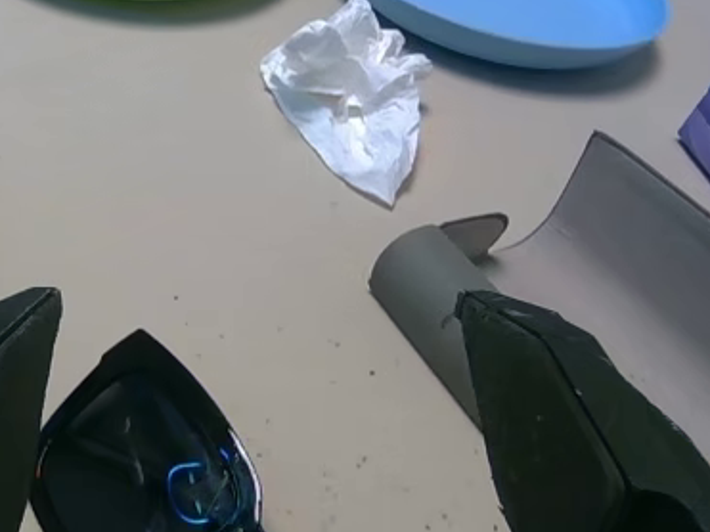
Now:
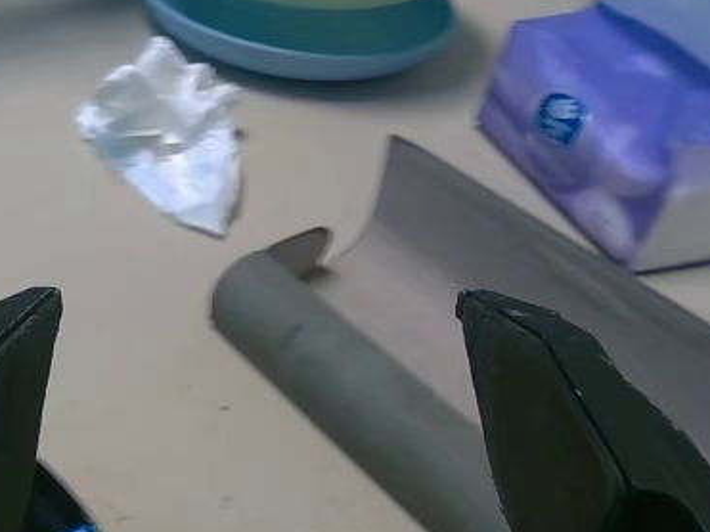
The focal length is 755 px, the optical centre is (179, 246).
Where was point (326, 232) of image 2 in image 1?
[505, 219]
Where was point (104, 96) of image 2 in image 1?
[295, 47]
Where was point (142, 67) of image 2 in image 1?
[337, 25]
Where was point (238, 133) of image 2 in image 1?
[421, 105]
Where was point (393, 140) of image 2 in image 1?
[594, 136]
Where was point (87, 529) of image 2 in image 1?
[232, 455]
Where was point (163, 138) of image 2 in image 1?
[345, 99]
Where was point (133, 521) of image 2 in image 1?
[271, 460]
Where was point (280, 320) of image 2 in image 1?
[445, 298]
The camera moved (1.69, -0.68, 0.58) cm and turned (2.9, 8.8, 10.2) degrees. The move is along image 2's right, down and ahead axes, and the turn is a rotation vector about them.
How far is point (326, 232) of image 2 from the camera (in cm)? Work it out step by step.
In image 1: (505, 219)
Lens distortion: small
With the camera's turn undone = (505, 219) rotated by (-2.9, -8.8, -10.2) degrees = (369, 213)
Disparity in x = 369 - 326 = 43 px
Pixels from centre = 369 - 179 = 190 px
Depth = (focal length × move right - pixels from centre × move ahead) / disparity = (755 × 1.69 - 190 × 0.58) / 43 = (1275.95 - 110.2) / 43 = 1165.75 / 43 = 27.1 cm
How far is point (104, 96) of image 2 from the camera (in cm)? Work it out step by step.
In image 1: (295, 47)
Lens distortion: small
With the camera's turn undone = (295, 47) rotated by (-2.9, -8.8, -10.2) degrees = (145, 82)
Disparity in x = 145 - 104 = 41 px
Pixels from centre = 145 - 179 = -34 px
Depth = (focal length × move right - pixels from centre × move ahead) / disparity = (755 × 1.69 - (-34) × 0.58) / 41 = (1275.95 - (-19.72)) / 41 = 1295.67 / 41 = 31.6 cm
